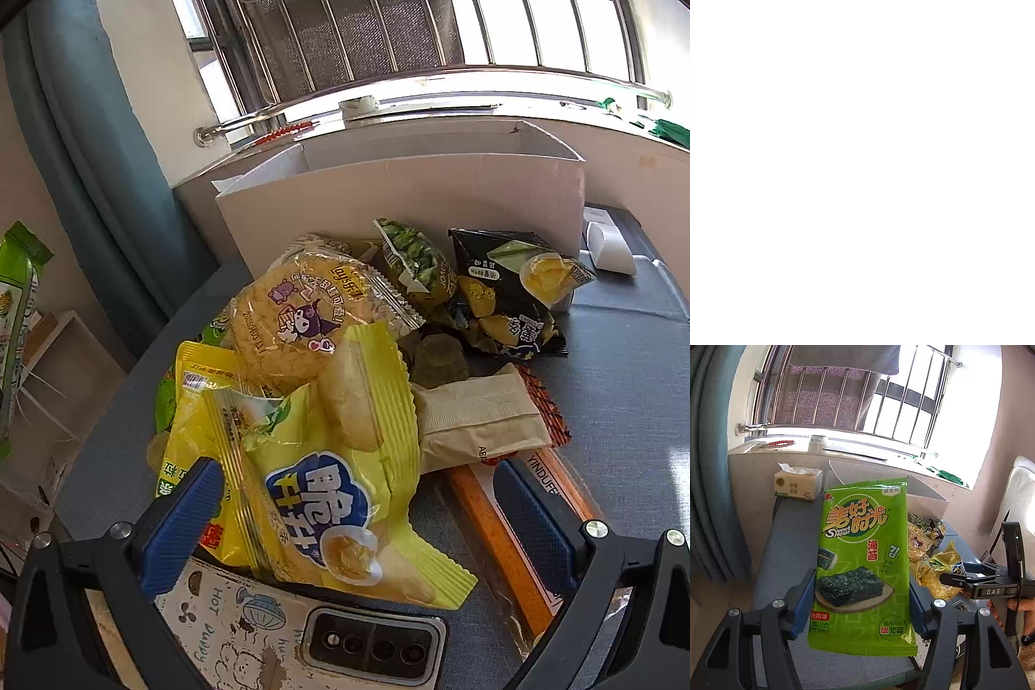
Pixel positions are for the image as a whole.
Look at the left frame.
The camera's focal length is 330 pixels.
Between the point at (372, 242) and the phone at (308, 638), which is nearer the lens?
That's the phone at (308, 638).
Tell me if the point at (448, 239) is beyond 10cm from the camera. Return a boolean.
True
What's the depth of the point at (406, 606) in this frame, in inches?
I'd estimate 4.5in.
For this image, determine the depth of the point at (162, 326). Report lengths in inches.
About 29.0in.
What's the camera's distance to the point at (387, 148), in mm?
Estimated at 354mm.
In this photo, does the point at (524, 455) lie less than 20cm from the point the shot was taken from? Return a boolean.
True
